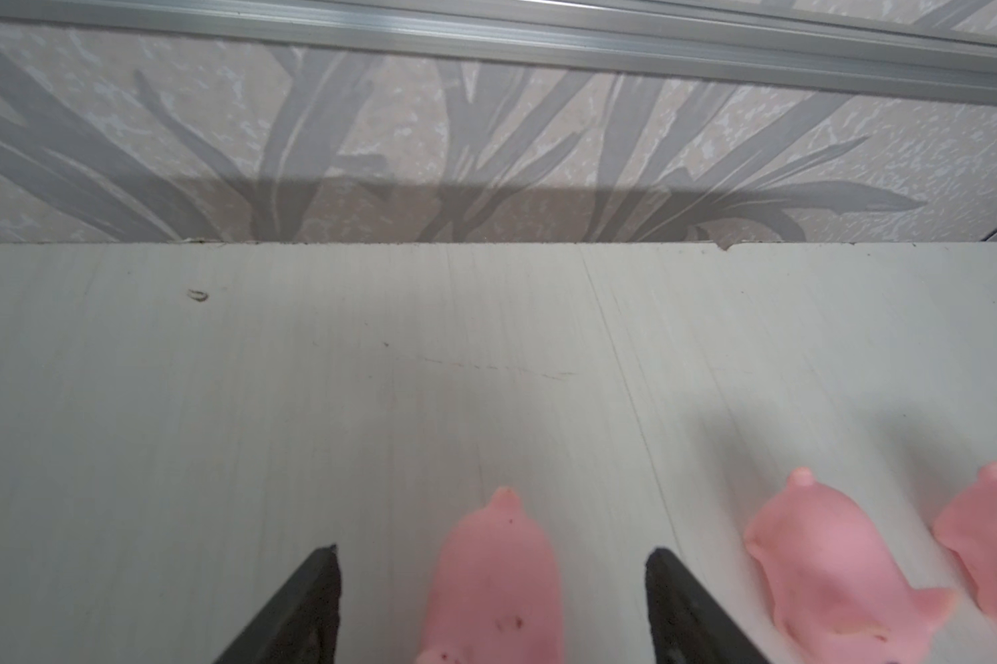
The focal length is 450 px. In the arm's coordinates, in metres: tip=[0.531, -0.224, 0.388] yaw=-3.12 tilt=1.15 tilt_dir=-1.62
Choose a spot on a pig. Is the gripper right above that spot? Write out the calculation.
Pig: pixel (495, 607)
Spot straight below the gripper: (495, 579)
Error right in the picture: about 0.000 m
Error up in the picture: about -0.005 m
Picture right, in the arm's axes = (cos(yaw), sin(yaw)) = (cos(-3.12), sin(-3.12)) = (-1.000, -0.022)
Picture up, in the arm's axes = (-sin(yaw), cos(yaw)) = (0.022, -1.000)
Move = error right * picture right + error up * picture up = 0.000 * (-1.000, -0.022) + (-0.005) * (0.022, -1.000) = (0.000, 0.005) m
Goal = tip + move = (0.531, -0.224) + (0.000, 0.005) = (0.531, -0.219) m
Length of the move = sqrt(0.000^2 + 0.005^2) = 0.005 m
Lined up (within 0.02 m)? 0.005 < 0.02, so yes
